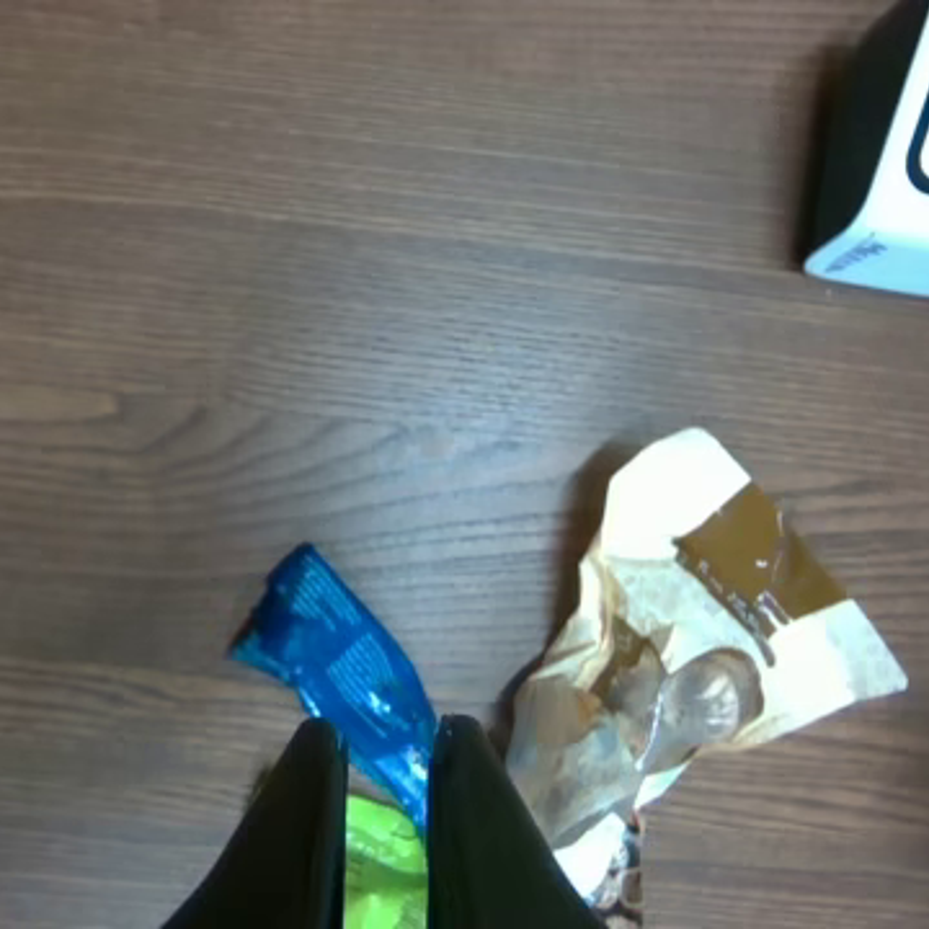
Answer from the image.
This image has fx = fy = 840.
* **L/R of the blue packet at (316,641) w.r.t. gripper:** left
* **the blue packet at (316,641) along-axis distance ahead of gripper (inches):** 8.7
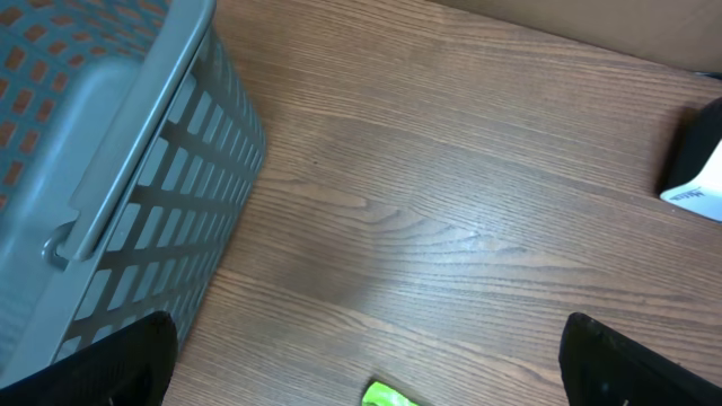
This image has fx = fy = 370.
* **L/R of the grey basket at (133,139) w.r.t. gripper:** left
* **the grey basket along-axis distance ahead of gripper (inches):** 3.0
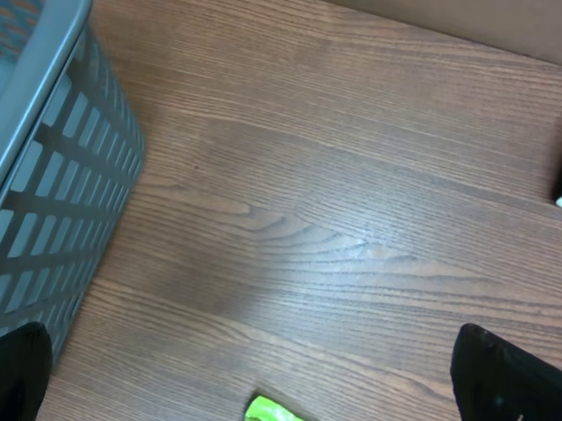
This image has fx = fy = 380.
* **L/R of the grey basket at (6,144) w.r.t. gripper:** left
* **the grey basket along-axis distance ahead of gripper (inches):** 3.0
